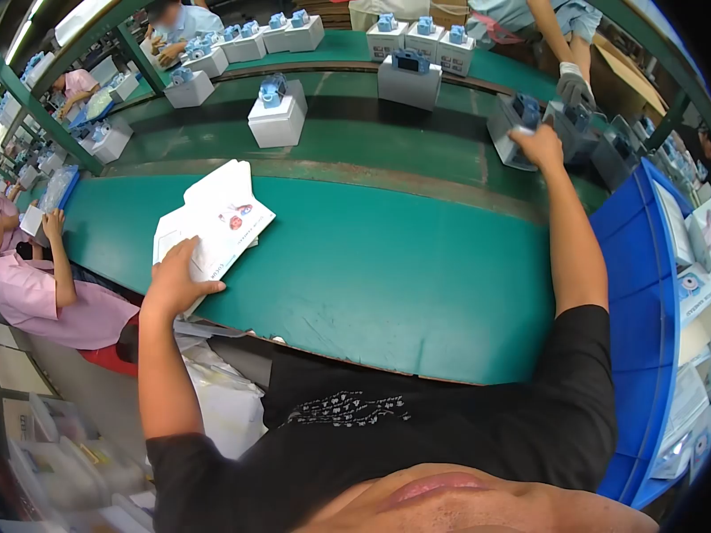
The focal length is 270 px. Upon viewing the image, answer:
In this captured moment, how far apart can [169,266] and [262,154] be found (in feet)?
1.075

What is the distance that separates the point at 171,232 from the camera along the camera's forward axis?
467 millimetres

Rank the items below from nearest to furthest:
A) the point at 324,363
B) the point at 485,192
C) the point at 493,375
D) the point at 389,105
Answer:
the point at 493,375, the point at 485,192, the point at 324,363, the point at 389,105

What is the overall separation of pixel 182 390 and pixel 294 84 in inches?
25.50

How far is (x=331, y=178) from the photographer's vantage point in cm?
49.8

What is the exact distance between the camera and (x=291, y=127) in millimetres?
508

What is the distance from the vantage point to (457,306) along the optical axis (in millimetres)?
411

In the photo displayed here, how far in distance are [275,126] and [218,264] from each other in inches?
12.21

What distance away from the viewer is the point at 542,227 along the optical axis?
17.54 inches

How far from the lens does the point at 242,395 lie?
76.9 centimetres

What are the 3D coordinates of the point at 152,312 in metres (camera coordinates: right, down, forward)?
(-0.276, 0.063, 0.294)

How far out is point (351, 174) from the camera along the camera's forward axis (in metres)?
0.501

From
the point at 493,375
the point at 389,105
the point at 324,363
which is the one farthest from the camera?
the point at 389,105

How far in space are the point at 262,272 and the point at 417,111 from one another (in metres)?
0.517

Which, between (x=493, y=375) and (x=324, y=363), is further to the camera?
(x=324, y=363)

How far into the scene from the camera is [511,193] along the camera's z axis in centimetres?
48.1

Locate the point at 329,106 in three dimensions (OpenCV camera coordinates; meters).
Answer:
(-0.058, -0.408, 0.609)

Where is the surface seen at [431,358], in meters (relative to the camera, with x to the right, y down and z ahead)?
(0.118, 0.137, 0.387)

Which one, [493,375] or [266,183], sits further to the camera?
[266,183]

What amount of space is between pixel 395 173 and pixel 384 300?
0.244 metres

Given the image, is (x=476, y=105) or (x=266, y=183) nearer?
(x=266, y=183)

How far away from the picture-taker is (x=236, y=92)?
0.724m

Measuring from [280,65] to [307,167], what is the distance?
528mm
